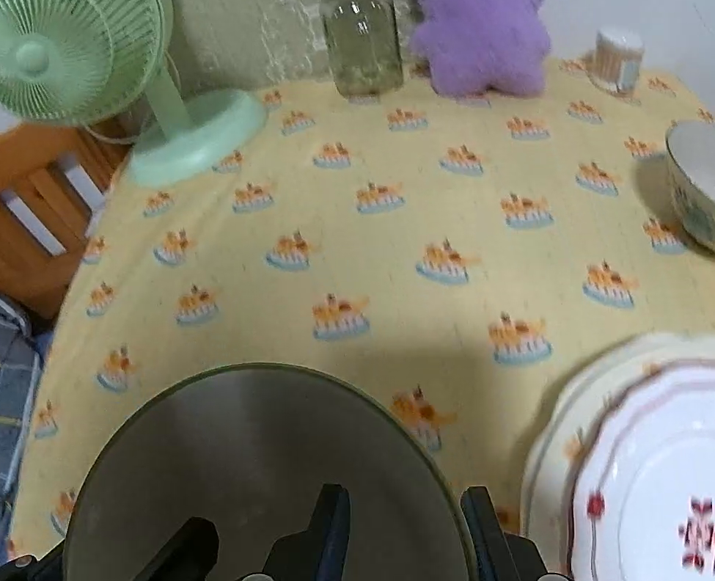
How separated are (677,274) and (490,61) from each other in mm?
271

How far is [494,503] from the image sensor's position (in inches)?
8.27

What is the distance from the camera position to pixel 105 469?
0.393ft

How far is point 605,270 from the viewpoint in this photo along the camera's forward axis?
0.937 feet

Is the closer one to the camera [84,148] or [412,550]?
[412,550]

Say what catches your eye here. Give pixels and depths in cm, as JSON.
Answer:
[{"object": "grey bowl", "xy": [259, 506], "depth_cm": 13.9}]

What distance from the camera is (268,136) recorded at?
1.502ft

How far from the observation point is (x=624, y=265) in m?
0.286

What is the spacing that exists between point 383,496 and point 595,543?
4.43 inches

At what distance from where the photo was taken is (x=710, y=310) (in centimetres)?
25.1

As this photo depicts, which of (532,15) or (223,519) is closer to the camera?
(223,519)

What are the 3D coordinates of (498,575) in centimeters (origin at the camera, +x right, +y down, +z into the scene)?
(2.6, 5.3, 7.0)

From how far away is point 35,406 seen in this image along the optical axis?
0.312 meters

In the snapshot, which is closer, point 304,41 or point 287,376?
point 287,376

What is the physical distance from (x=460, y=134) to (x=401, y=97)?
0.329 ft

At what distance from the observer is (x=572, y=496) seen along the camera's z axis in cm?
16.1

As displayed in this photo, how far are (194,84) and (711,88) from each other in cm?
72.3

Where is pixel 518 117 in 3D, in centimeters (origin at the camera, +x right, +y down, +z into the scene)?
(15.4, -18.1, 41.1)
